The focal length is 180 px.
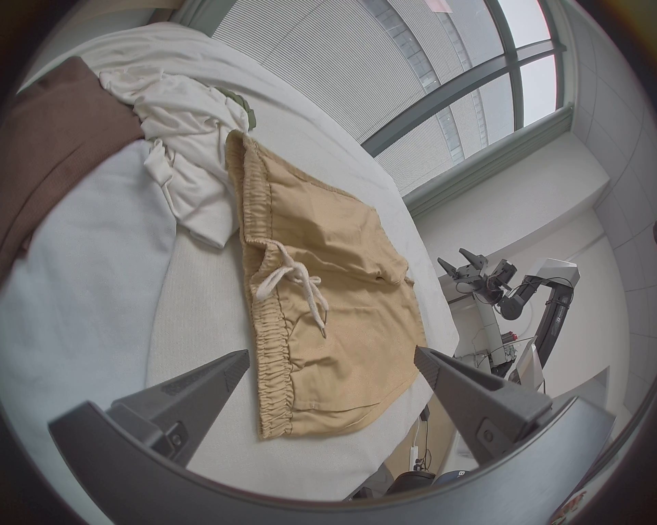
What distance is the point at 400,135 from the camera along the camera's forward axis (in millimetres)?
1128

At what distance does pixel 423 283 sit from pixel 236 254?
70.4cm

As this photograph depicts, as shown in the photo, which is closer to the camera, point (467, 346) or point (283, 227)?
point (283, 227)

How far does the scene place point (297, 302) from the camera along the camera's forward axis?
0.615 ft

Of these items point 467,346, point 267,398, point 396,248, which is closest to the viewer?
point 267,398

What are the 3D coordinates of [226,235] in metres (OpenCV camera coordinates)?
(-0.103, -0.028, 0.162)

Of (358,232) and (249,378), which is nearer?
(249,378)

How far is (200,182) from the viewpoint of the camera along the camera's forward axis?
143mm

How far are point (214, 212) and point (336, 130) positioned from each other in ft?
2.902

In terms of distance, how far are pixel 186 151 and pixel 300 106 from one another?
683 mm

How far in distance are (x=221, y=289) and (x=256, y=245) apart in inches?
2.11

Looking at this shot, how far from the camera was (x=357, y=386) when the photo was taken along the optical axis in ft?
0.671

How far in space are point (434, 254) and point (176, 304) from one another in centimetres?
219.9

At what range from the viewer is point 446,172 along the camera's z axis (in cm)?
146.0

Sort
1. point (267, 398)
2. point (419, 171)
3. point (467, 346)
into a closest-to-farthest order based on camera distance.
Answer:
point (267, 398) → point (419, 171) → point (467, 346)

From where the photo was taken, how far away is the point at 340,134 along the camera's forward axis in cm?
78.4

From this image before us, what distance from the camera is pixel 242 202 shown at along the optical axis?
6.45 inches

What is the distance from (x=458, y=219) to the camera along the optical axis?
1694mm

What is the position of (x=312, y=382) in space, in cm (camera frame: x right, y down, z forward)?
(-1.5, 11.5, 15.0)

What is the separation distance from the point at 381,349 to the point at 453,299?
249.7cm

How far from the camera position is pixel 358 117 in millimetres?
1075

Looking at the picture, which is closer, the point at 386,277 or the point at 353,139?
the point at 386,277

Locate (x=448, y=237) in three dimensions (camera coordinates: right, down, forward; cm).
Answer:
(135.9, -29.4, 176.1)
